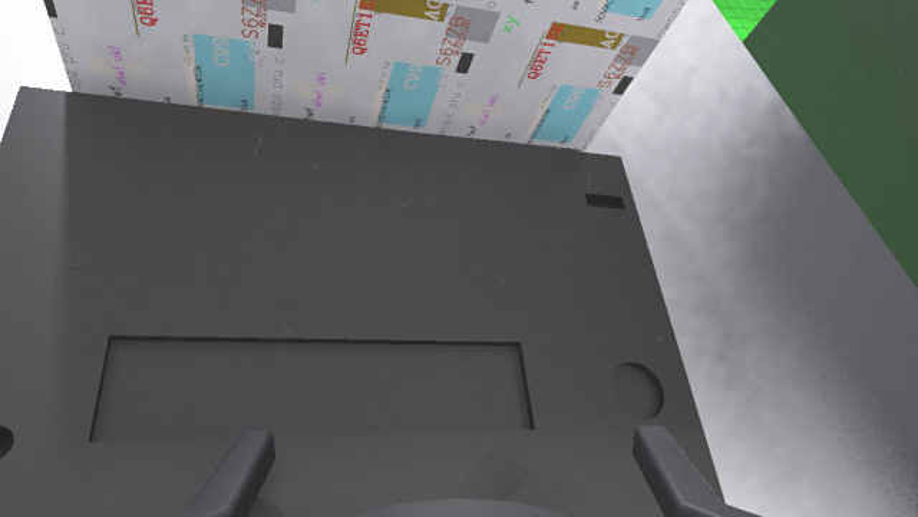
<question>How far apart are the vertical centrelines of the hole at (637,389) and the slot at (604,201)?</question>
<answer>7.7 centimeters.</answer>
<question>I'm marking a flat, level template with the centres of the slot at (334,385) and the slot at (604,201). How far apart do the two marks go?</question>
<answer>12.8 centimeters.</answer>
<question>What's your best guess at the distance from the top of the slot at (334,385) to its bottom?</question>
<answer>0.3 centimeters.</answer>
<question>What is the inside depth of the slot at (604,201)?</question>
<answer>0.6 centimeters.</answer>
